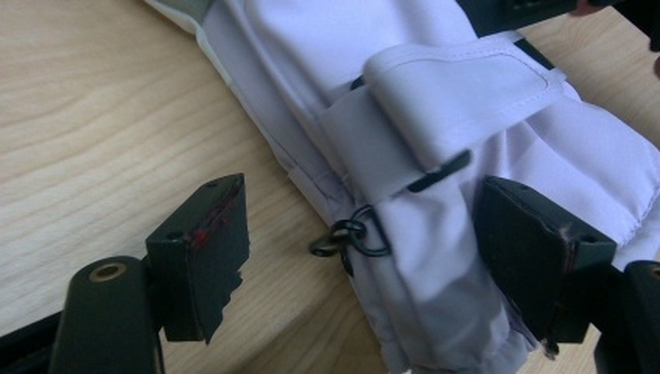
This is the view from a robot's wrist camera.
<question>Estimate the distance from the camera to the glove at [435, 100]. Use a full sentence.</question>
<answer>Relative to the camera, the glove at [435, 100] sits at a depth of 0.076 m.</answer>
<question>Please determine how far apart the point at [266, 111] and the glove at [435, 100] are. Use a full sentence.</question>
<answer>Measured in 3D, the distance from the point at [266, 111] to the glove at [435, 100] is 0.057 m.</answer>
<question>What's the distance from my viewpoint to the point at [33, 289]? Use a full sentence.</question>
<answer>Relative to the camera, the point at [33, 289] sits at a depth of 0.090 m.</answer>
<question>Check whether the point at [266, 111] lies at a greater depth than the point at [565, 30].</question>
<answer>no</answer>
